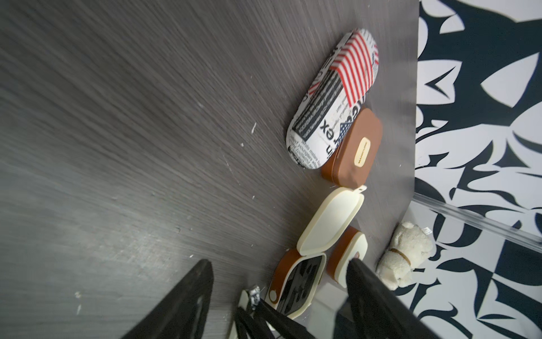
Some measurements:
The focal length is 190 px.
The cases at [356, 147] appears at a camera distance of 26 cm.
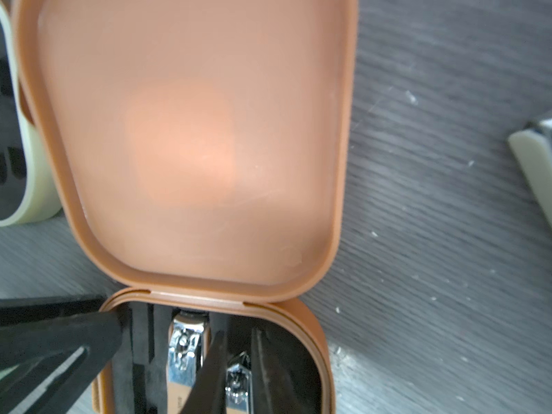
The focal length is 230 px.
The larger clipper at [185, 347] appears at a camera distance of 9 cm.
